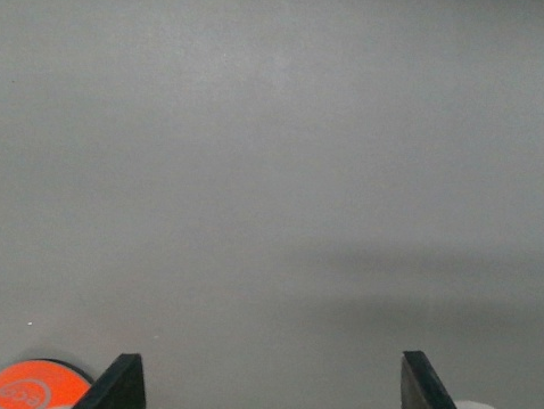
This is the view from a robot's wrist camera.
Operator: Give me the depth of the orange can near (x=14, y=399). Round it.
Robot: 56 cm.
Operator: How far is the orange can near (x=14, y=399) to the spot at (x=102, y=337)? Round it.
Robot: 12 cm.
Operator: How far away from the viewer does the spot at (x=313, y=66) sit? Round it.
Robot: 55 cm.
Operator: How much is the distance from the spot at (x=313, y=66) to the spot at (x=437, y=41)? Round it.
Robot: 15 cm.
